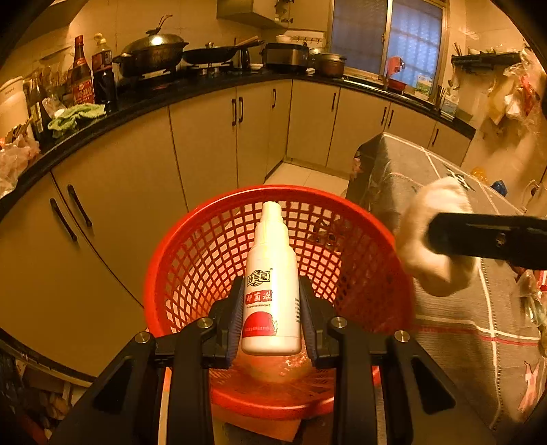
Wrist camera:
Question: Compute the depth of the white spray bottle seen at (271,280) in camera coordinates. Give it in cm.
Answer: 10 centimeters

Question: Distance between the spot at (317,148) and the black counter seen at (143,102) please
Give it in cm.
Answer: 137 centimeters

Question: How far into the scene is the black counter seen at (143,102), counting from the camera, in cm?
Answer: 40 centimeters

Question: Camera-to-spot at (226,103) range, in cm?
Answer: 74 centimeters

Question: For this image, determine the depth of the spot at (314,129). Give it in cm.
Answer: 144 centimeters

